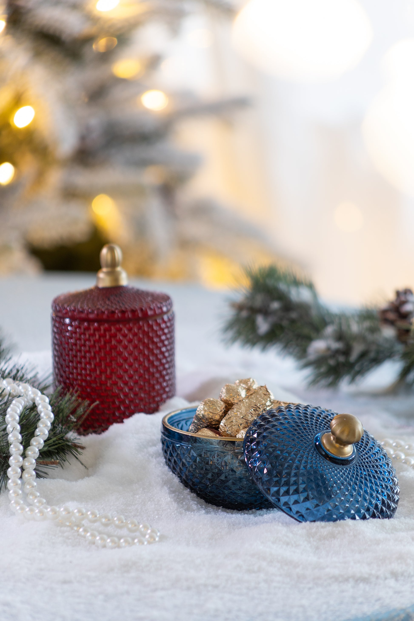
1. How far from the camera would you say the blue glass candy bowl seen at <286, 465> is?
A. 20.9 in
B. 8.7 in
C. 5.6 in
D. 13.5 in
A
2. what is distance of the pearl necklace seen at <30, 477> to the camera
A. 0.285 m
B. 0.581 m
B
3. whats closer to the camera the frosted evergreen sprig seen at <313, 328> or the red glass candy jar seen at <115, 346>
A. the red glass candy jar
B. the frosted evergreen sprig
A
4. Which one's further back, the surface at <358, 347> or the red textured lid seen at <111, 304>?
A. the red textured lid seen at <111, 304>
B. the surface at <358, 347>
B
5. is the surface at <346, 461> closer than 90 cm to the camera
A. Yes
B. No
A
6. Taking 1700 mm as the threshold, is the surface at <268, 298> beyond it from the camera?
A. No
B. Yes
A
